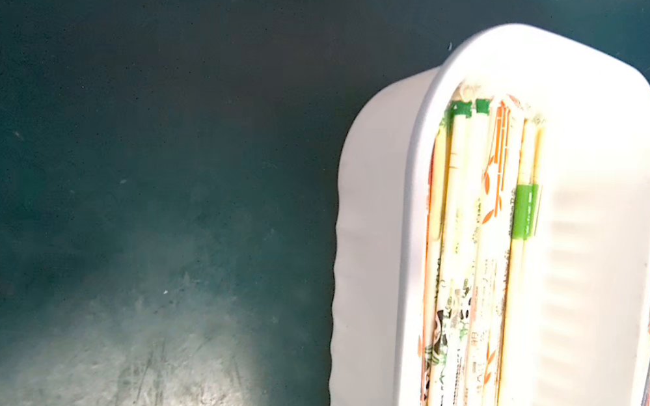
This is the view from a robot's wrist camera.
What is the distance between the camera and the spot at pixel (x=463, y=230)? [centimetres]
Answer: 18.2 cm
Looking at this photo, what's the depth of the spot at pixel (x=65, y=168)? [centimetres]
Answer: 13.7 cm
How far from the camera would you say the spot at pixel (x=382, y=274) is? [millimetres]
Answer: 133 mm
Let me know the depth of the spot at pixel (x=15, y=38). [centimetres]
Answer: 12.9 cm
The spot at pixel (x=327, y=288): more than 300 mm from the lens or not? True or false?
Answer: false
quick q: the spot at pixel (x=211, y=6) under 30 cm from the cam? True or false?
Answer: true
